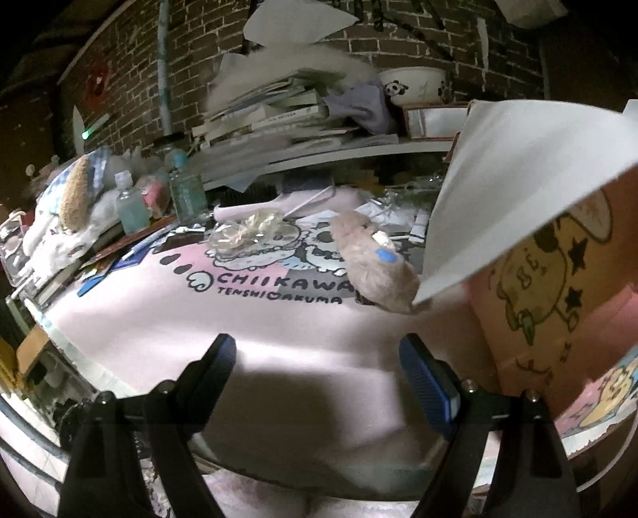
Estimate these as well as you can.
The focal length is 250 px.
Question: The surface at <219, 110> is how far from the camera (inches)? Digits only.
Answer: 13.1

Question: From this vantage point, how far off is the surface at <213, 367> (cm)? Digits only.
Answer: 8.9

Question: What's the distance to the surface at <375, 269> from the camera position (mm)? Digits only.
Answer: 134

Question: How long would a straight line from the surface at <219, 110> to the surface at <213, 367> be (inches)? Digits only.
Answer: 16.6

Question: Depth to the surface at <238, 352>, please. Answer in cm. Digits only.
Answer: 13.9

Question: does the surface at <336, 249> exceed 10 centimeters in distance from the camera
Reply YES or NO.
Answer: YES

